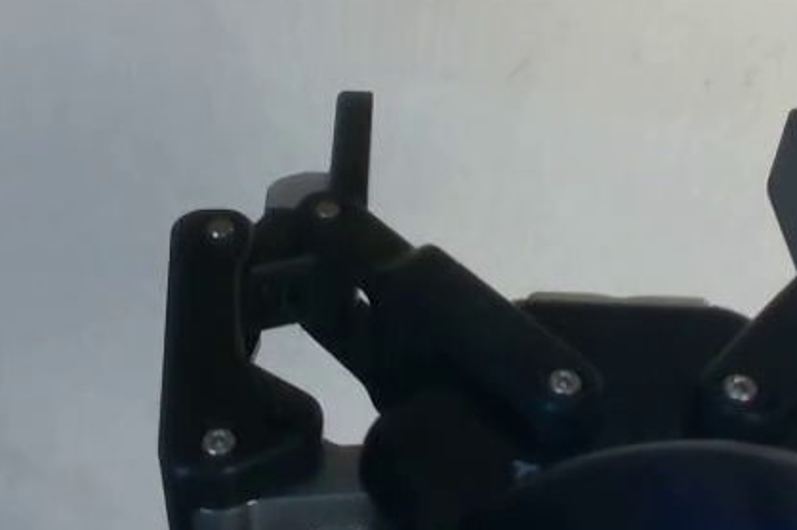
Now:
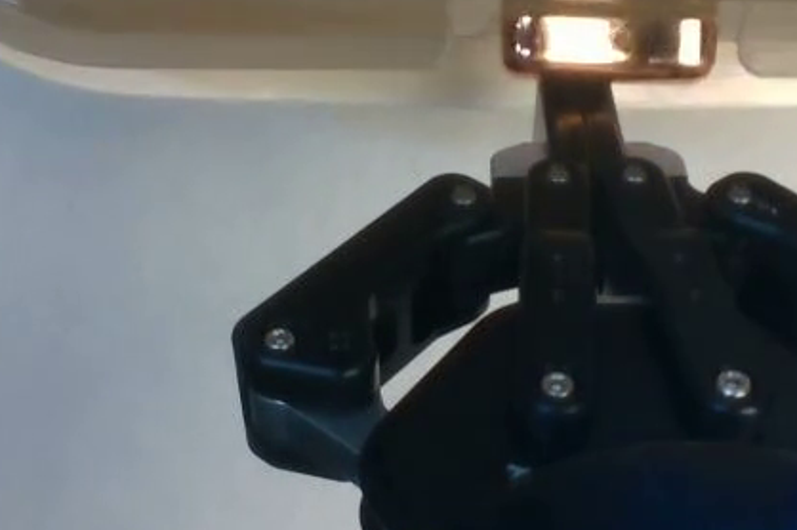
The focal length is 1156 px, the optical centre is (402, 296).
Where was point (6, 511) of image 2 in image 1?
[31, 97]
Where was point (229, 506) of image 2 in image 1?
[244, 82]
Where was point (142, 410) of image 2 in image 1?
out of view
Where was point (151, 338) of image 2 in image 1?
out of view
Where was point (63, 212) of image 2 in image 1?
out of view
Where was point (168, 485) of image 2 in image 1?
[181, 63]
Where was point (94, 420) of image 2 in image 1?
out of view
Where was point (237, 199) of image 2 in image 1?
out of view
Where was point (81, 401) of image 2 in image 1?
out of view
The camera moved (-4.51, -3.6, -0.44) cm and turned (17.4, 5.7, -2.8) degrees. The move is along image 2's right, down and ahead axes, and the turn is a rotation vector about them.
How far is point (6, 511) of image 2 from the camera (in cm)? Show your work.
In image 1: (31, 97)
Lens distortion: small
Corrected for the turn = (31, 97) rotated by (-17.4, -5.7, 2.8) degrees = (-96, 429)
Disparity in x = -96 - 6 = -102 px
Pixels from centre = -96 - 402 = -498 px
Depth = (focal length * move right - pixels from centre * move ahead) / disparity = (1156 * (-4.51) - (-498) * (-0.44)) / (-102) = (-5213.56 - 219.12) / (-102) = -5432.68 / (-102) = 53.3 cm
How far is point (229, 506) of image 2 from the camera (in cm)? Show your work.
In image 1: (244, 82)
Lens distortion: small
Corrected for the turn = (244, 82) rotated by (-17.4, -5.7, 2.8) degrees = (129, 425)
Disparity in x = 129 - 229 = -100 px
Pixels from centre = 129 - 402 = -273 px
Depth = (focal length * move right - pixels from centre * move ahead) / disparity = (1156 * (-4.51) - (-273) * (-0.44)) / (-100) = (-5213.56 - 120.12) / (-100) = -5333.68 / (-100) = 53.3 cm
